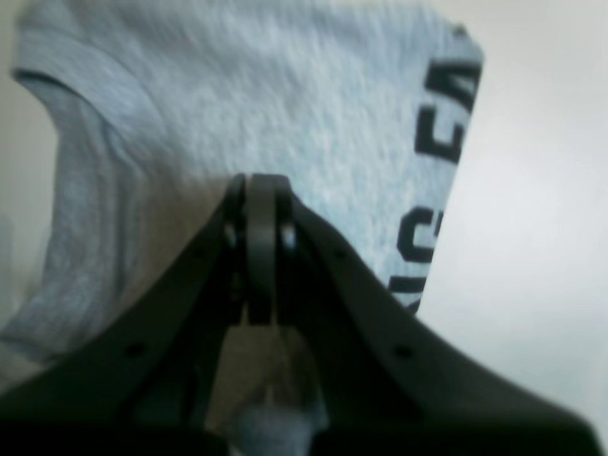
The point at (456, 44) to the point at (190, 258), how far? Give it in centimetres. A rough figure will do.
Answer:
I get 15 cm.
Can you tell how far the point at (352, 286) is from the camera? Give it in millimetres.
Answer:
That's 73 mm.
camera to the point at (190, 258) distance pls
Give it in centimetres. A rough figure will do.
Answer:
It's about 8 cm away.
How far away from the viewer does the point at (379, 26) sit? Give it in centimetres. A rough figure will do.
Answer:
Looks like 16 cm.
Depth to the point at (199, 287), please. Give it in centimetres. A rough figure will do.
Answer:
Depth: 7 cm.
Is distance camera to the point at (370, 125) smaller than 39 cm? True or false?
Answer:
True.
